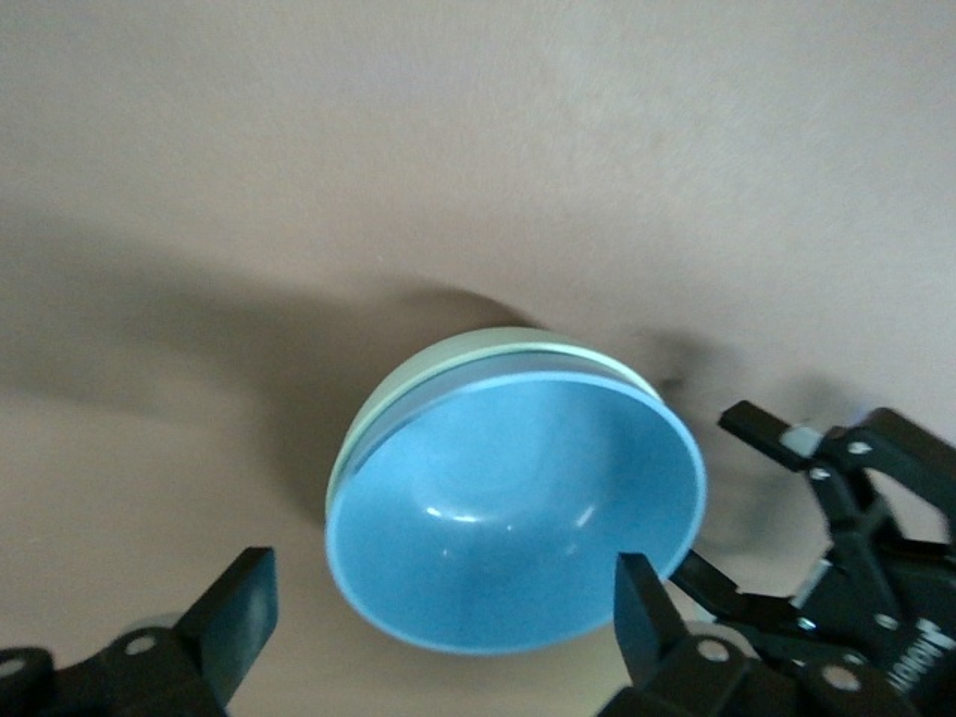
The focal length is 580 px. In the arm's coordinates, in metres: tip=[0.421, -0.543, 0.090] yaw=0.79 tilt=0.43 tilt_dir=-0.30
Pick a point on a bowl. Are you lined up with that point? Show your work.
Bowl: pixel (513, 459)
Going straight down, the gripper lands at: (414, 431)
Offset right in the picture ≈ 0.041 m
Offset up in the picture ≈ -0.021 m
Picture right, in the arm's axes = (cos(yaw), sin(yaw)) = (cos(0.79), sin(0.79)) = (0.704, 0.710)
Picture up, in the arm's axes = (-sin(yaw), cos(yaw)) = (-0.710, 0.704)
Move = offset right × picture right + offset up × picture up = 0.041 × (0.704, 0.710) + (-0.021) × (-0.710, 0.704) = (0.044, 0.014) m
Target = tip + move = (0.421, -0.543) + (0.044, 0.014) = (0.465, -0.529) m
Distance to move = √(0.044² + 0.014²) = 0.046 m
Lined up (within 0.02 m)? 0.046 ≥ 0.02, so no
